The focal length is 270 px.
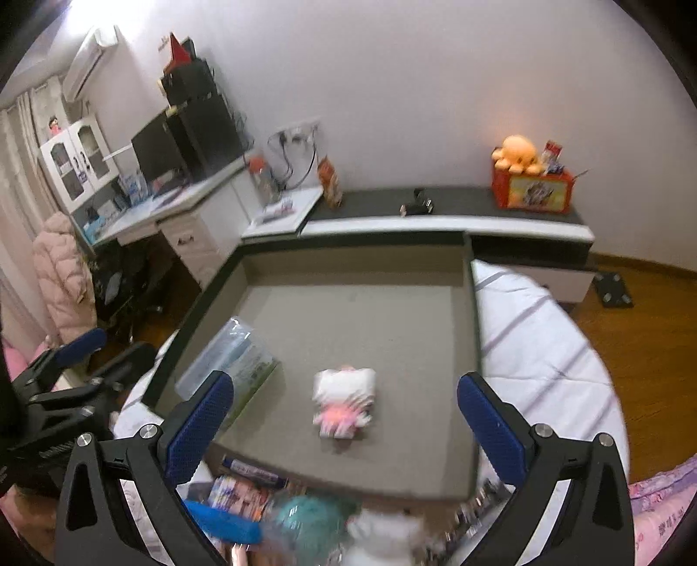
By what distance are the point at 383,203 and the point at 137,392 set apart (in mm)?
1060

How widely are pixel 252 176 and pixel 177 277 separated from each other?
1.346 m

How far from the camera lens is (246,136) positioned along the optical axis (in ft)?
3.721

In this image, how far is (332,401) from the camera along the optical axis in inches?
7.40

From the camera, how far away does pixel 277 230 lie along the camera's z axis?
1064 mm

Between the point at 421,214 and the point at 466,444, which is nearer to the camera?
the point at 466,444

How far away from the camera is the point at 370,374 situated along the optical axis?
0.201 meters

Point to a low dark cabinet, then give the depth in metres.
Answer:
(435, 204), 0.980 metres

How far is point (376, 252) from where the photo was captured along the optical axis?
288 mm

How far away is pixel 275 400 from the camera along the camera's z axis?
223 mm

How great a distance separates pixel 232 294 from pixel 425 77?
3.512 ft

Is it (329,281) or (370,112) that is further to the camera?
(370,112)

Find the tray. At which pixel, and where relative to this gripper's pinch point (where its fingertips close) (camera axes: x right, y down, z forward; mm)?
(472, 304), offset (95, -31, 55)

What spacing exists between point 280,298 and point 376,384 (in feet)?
0.530

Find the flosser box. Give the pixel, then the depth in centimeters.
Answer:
[227,361], 20.0 centimeters

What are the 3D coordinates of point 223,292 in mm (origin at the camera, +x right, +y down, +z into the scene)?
(-148, -7, 310)

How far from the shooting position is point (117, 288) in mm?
1322

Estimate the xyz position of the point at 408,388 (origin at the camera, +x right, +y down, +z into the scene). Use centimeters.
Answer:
(5.3, 7.3, 20.4)

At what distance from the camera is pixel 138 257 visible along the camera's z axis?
147.9cm

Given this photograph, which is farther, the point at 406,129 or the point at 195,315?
the point at 406,129
